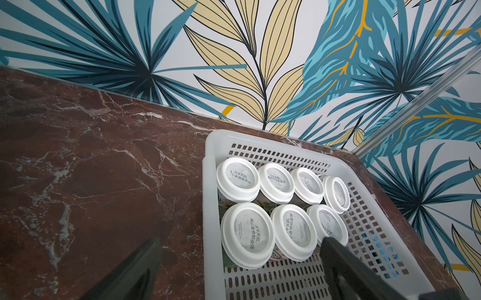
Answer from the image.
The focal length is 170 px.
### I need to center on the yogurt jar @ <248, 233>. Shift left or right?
It's right for the yogurt jar @ <248, 233>.

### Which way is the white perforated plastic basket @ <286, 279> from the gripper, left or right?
Going by the photo, right.

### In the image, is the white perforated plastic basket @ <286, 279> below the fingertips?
Yes.

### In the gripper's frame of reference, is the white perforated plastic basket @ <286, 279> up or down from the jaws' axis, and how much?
The gripper should go 20.6 centimetres down.

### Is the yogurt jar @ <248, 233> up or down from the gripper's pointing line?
It's down in the gripper's frame.

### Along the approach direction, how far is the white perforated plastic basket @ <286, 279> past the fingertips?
8.9 centimetres along the approach axis.

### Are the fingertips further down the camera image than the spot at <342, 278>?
No.

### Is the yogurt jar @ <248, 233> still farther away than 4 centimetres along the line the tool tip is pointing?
Yes

